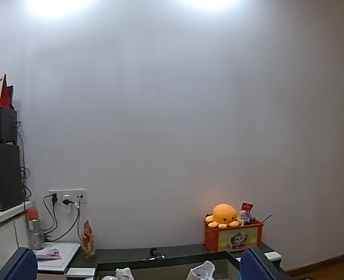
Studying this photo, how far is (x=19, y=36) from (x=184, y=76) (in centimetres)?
122.9

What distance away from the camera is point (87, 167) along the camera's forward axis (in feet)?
4.725

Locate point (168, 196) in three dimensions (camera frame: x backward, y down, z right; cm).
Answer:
(-149.7, 34.5, -2.0)

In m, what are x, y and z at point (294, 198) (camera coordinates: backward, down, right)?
(-1.630, 0.393, 0.927)

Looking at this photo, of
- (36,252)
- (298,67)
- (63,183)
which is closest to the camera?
(36,252)

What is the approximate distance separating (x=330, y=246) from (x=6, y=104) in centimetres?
263.3

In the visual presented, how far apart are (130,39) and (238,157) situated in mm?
1053

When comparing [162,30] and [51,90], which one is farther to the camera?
[162,30]

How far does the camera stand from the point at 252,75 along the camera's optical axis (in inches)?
65.10

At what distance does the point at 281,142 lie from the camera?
5.398 feet

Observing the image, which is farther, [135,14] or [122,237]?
[135,14]

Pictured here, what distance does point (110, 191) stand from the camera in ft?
4.751

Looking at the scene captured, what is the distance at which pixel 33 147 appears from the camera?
139.9 centimetres

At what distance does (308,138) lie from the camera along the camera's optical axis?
5.529 ft

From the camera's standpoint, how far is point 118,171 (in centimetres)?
146.6

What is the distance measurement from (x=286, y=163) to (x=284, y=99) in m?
0.464

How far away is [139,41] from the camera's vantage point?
155.8 cm

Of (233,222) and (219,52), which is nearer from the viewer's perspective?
(233,222)

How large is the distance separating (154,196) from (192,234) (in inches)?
13.73

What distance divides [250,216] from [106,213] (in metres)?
0.931

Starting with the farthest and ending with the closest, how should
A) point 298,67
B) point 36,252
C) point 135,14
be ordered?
point 298,67, point 135,14, point 36,252

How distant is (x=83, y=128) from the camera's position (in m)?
1.456

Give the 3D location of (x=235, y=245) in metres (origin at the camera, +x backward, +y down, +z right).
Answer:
(-1.311, 0.592, 0.387)
